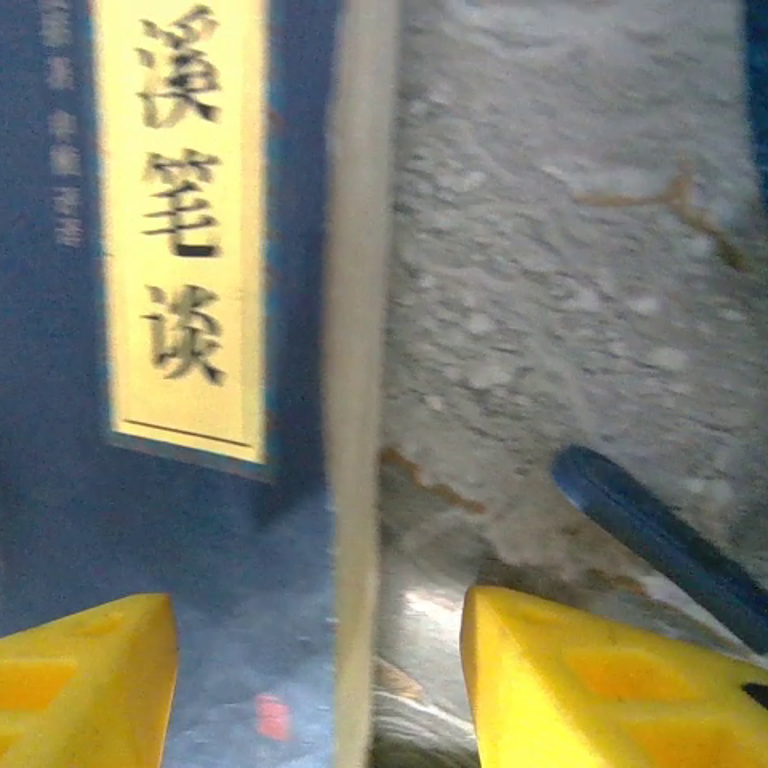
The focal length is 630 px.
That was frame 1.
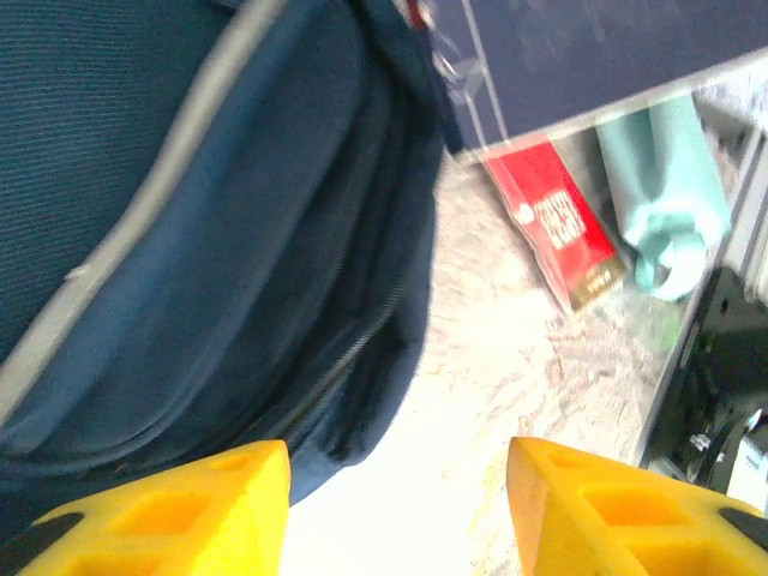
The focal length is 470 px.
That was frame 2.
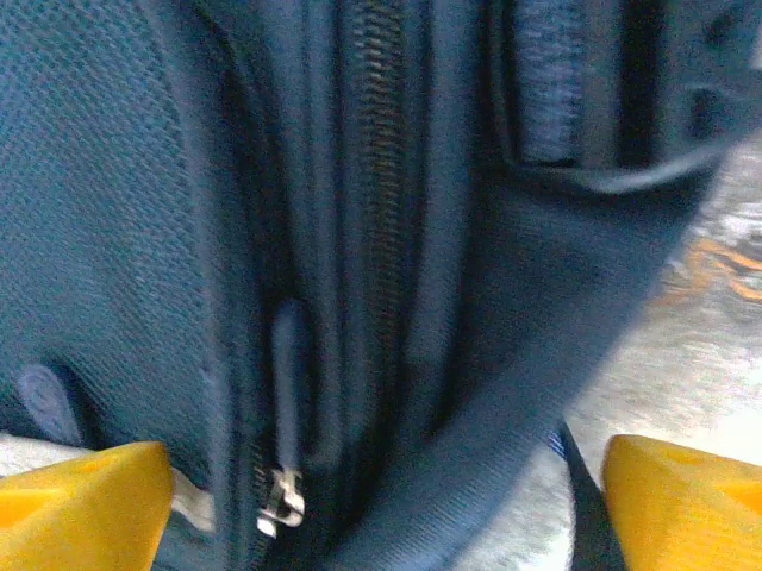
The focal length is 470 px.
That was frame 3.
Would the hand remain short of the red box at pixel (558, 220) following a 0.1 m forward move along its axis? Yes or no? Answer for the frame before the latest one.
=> Yes
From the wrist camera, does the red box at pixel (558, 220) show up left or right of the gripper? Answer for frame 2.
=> Right
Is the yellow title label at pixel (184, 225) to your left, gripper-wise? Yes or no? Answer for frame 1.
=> Yes
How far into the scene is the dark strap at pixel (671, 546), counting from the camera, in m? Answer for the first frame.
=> 0.080 m
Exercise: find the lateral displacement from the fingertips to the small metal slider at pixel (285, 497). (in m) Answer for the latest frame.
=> Left 0.020 m
